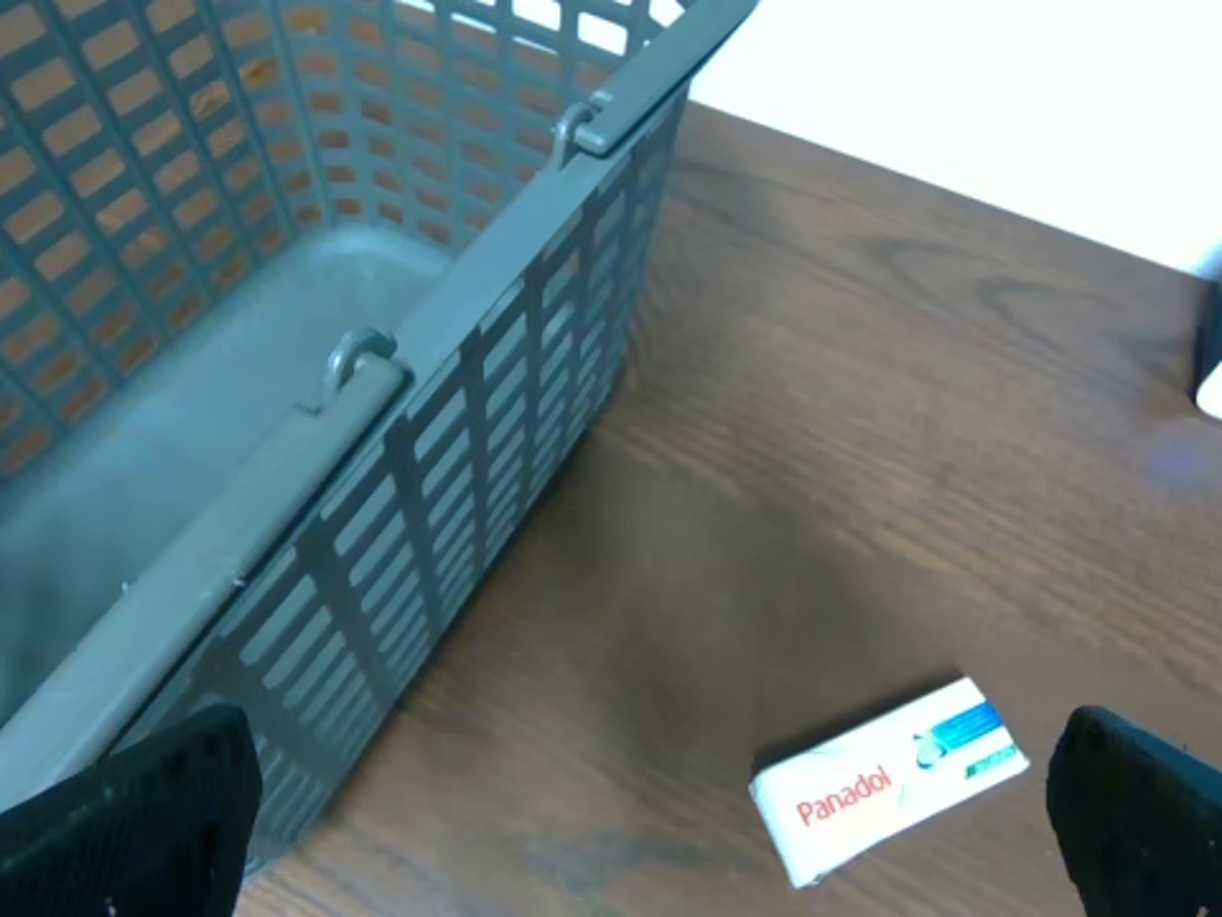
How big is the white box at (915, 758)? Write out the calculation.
Physical span ~ 12.7 cm
Edge pixels: (772, 835), (996, 715)
Span in the image = sqrt((996 - 772)**2 + (835 - 715)**2) = 254 px
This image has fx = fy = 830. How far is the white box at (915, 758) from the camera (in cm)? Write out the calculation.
Depth = focal length * physical span / span in the image = 830 * 12.7 / 254 = 41.5 cm
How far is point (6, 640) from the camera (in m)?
0.386
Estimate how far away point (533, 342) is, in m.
0.284
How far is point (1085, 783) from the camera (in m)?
0.089
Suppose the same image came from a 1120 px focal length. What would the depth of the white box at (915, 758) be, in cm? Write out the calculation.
Depth = focal length * physical span / span in the image = 1120 * 12.7 / 254 = 56.0 cm
